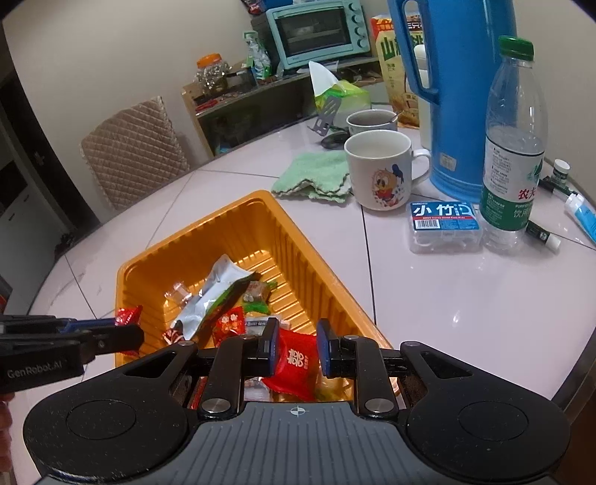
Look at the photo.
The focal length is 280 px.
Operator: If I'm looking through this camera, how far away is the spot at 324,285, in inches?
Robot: ~8.5 in
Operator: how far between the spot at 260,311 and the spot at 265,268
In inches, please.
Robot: ~2.5 in
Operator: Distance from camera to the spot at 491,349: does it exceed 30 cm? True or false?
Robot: false
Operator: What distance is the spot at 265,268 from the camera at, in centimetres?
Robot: ~33.1 cm
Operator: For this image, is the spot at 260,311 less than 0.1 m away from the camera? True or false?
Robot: false
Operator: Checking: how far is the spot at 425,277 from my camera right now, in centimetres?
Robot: ~26.9 cm
